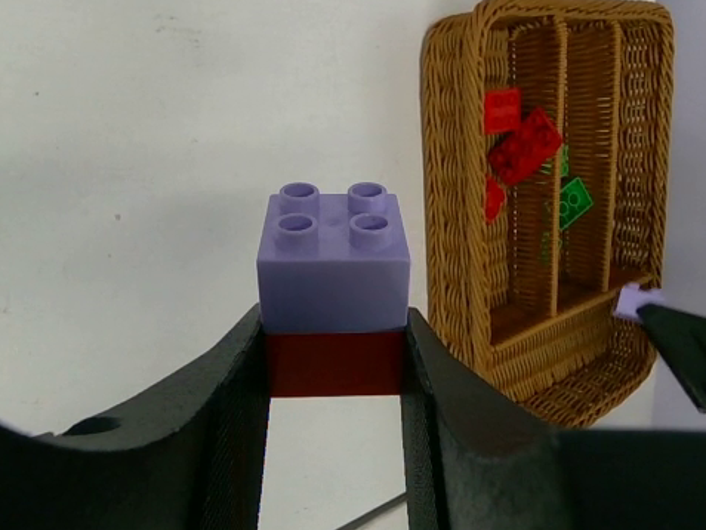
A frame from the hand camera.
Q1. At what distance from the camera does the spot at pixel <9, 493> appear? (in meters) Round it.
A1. 0.04 meters

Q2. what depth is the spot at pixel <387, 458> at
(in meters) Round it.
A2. 0.50 meters

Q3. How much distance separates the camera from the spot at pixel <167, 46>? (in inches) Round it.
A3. 13 inches

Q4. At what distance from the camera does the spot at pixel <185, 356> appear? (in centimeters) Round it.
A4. 37 centimeters

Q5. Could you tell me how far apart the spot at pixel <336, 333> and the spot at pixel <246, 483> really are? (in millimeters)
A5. 35 millimeters

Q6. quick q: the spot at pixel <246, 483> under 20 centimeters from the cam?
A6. yep

